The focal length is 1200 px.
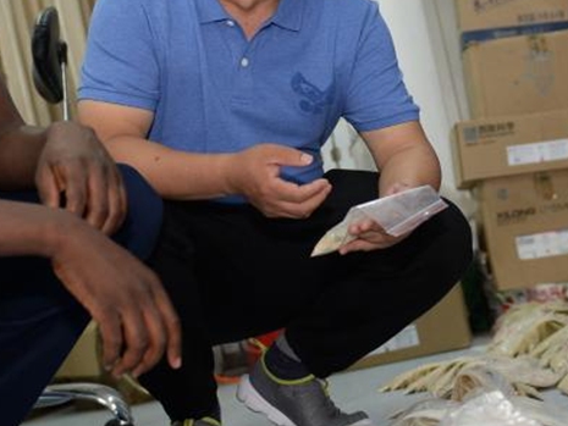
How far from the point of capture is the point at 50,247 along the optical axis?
1.12 meters

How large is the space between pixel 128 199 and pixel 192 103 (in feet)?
1.34

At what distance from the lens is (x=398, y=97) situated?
1.87m

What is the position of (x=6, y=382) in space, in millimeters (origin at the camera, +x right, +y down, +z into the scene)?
(-301, 184, 1308)

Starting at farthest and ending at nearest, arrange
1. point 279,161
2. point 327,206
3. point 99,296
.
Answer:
point 327,206 → point 279,161 → point 99,296

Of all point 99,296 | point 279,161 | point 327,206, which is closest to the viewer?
point 99,296

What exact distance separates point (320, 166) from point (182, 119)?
0.25 metres

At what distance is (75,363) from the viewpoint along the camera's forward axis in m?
3.32

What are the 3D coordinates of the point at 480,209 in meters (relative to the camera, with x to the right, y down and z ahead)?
(0.57, -0.01, 3.52)

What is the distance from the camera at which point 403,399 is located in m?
2.20

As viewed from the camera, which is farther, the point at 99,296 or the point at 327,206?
the point at 327,206

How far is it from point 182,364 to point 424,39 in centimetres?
258

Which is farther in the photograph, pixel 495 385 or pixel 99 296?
pixel 495 385

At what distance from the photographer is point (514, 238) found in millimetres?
3477

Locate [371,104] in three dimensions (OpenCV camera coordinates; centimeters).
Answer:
(14, -17, 187)

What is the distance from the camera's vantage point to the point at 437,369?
2.17 metres

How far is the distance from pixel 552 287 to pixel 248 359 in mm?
911

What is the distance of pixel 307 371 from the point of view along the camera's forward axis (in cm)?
181

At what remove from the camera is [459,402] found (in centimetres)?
176

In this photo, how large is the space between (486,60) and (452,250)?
1.86 metres

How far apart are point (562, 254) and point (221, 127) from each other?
6.37 feet

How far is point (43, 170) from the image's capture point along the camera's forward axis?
4.17 ft

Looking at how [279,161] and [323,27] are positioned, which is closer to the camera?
[279,161]
